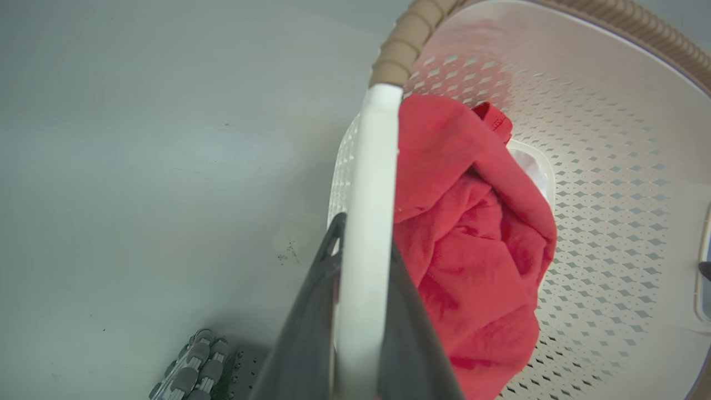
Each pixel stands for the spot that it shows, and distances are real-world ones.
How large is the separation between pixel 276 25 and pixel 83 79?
0.782ft

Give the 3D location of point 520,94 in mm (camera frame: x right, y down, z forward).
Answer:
(117, -84, 189)

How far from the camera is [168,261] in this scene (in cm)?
33.9

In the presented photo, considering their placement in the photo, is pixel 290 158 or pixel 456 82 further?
pixel 290 158

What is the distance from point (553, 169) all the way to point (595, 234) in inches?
2.89

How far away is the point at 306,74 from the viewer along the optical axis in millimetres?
370

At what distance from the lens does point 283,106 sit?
0.368 meters

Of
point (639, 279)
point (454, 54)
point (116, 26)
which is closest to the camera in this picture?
point (454, 54)

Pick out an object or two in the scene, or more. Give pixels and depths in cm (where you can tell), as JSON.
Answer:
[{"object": "crumpled red garment", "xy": [471, 249]}, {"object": "laundry basket", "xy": [610, 166], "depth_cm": 23.0}]

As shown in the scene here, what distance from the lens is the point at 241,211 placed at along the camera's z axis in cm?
36.1

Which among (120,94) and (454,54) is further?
(120,94)

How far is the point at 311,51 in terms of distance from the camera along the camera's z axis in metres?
0.368

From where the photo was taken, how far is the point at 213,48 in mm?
334

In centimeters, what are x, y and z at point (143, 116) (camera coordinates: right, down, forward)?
(-25.6, -11.6, 31.5)

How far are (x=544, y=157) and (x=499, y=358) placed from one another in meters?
0.209

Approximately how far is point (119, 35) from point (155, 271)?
286mm

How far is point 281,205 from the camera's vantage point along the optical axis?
377 mm

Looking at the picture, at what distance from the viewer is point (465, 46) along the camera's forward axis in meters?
0.138
